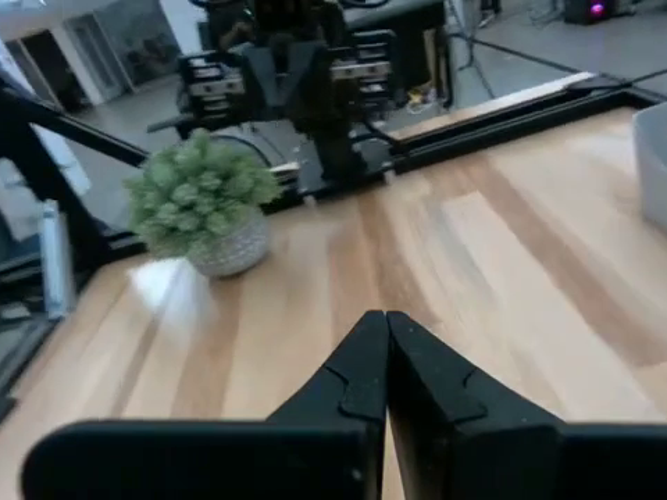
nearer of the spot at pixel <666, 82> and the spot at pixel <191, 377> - the spot at pixel <191, 377>
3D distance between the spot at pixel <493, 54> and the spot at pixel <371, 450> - 4.656 m
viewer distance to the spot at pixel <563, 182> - 0.454 m
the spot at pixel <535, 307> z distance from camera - 0.323 m
